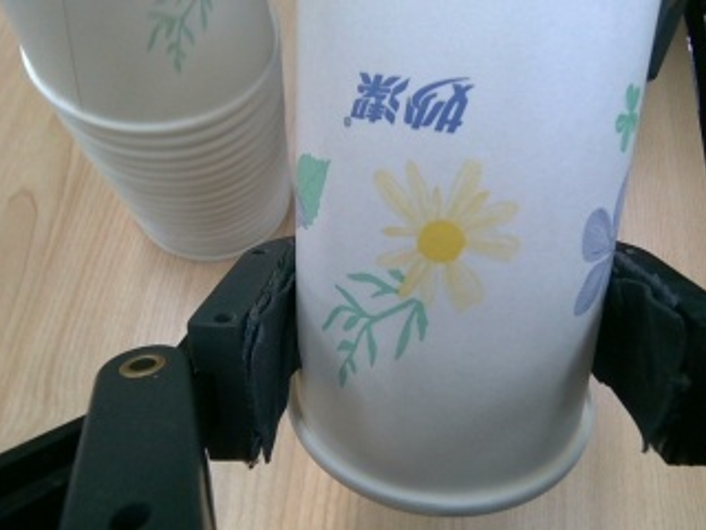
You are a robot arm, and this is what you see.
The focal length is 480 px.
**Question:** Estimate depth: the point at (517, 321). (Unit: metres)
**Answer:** 0.063 metres

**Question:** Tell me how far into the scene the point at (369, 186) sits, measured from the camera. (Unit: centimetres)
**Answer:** 6.0 centimetres

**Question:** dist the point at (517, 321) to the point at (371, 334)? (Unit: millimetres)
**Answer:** 20 millimetres

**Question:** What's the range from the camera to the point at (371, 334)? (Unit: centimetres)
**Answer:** 6.7 centimetres

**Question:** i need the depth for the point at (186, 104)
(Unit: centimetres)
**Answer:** 13.3 centimetres

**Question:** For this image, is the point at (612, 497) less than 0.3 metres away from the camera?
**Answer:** yes

